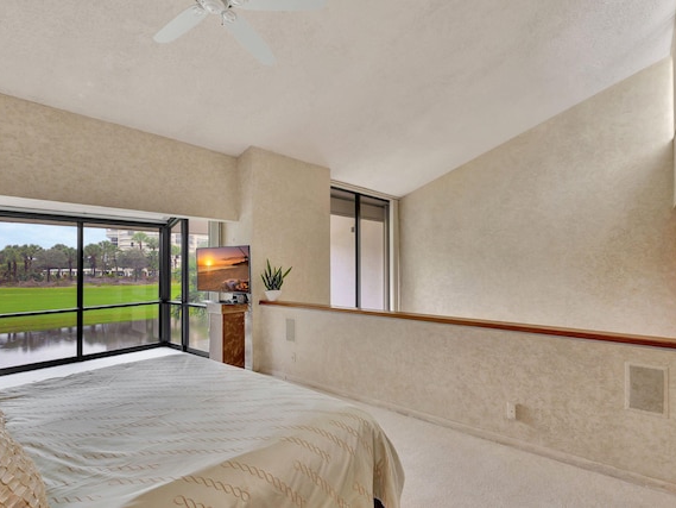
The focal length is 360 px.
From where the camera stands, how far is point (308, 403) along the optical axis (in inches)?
67.8

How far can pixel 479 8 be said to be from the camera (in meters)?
2.97

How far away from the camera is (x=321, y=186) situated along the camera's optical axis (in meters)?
5.25

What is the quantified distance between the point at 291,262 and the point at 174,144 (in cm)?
196

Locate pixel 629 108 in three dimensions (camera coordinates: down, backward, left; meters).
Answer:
(-1.87, -4.58, -3.76)

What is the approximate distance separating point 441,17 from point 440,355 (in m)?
2.79

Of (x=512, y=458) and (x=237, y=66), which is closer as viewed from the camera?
(x=512, y=458)

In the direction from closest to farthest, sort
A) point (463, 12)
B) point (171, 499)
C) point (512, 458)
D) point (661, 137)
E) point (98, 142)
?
point (171, 499)
point (512, 458)
point (463, 12)
point (98, 142)
point (661, 137)

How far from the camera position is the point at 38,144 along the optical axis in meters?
3.30

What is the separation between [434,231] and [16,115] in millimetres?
5568

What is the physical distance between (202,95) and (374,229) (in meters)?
3.97

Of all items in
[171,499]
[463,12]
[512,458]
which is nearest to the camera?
[171,499]

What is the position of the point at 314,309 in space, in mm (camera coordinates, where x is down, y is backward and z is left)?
(608, -3962, 255)

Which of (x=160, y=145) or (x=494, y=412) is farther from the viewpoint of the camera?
(x=160, y=145)

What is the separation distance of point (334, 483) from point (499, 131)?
17.0ft

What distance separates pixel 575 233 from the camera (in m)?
4.97

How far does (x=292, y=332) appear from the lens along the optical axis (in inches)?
166

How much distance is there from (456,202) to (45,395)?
5.72 meters

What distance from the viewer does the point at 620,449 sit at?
7.26ft

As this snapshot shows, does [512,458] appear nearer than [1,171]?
Yes

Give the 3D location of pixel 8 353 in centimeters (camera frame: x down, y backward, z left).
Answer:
(118, -443, 390)

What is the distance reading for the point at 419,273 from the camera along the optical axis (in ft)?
21.8

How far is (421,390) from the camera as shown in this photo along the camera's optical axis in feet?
10.1
